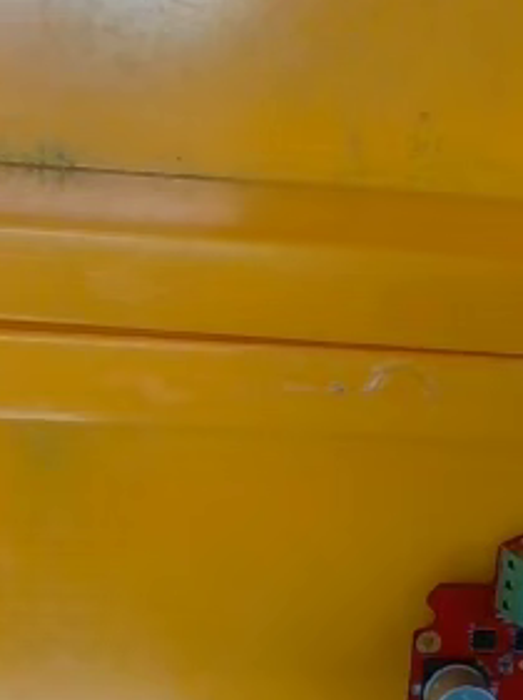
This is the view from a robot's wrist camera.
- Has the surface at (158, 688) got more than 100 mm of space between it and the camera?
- yep
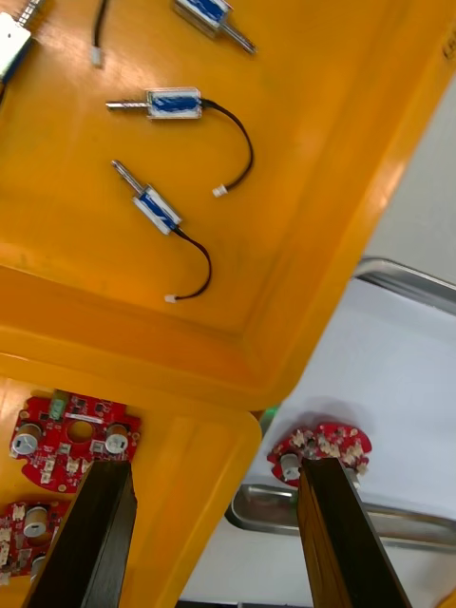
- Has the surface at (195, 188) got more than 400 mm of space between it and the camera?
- nope
